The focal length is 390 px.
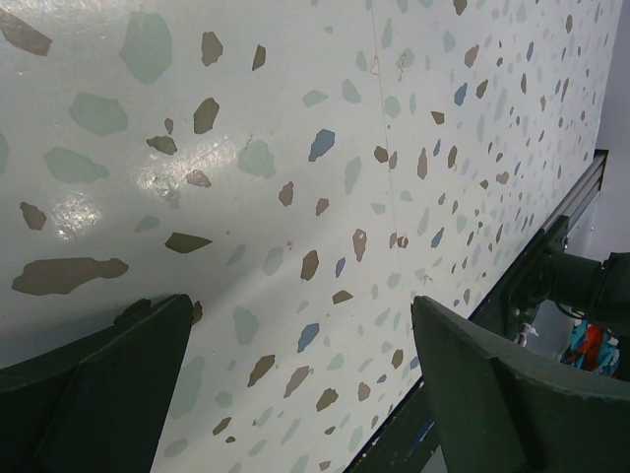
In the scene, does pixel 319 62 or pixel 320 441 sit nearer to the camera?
pixel 319 62

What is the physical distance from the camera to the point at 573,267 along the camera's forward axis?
451 millimetres

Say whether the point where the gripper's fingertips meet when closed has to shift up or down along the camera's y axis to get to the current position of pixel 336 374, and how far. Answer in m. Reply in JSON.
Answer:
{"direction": "down", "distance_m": 0.061}

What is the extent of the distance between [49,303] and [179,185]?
0.055 metres

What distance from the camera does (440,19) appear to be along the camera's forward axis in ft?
0.732

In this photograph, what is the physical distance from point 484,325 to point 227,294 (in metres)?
0.339

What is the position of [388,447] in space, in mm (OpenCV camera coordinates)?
(56, 174, 318)

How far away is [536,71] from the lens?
13.60 inches

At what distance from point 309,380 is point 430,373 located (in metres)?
0.115

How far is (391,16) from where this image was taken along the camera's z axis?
19.3 cm

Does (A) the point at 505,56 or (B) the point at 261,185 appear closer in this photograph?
(B) the point at 261,185

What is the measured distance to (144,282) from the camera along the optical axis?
138 millimetres

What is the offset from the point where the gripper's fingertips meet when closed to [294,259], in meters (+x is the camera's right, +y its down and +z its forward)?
(-0.005, -0.015, 0.041)

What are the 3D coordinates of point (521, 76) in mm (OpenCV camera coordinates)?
(171, -140, 325)

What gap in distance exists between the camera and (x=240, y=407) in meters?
0.189

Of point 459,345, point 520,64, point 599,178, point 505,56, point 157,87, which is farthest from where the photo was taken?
point 599,178

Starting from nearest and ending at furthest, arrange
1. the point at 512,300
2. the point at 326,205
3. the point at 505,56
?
the point at 326,205 < the point at 505,56 < the point at 512,300

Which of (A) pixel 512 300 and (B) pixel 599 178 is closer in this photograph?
(A) pixel 512 300

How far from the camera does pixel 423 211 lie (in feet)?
0.872

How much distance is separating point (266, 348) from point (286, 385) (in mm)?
33

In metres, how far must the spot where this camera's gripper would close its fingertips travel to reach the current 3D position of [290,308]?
0.050

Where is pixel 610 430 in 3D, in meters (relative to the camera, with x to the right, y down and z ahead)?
(0.038, 0.025, 0.050)

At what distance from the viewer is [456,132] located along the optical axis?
0.885ft

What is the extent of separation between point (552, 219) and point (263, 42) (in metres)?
0.497

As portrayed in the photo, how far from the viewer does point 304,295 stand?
0.659 ft

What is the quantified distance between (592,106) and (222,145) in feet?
1.862

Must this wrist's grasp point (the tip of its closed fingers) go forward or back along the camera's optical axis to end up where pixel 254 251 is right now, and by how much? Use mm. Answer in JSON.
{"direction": "forward", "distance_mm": 22}
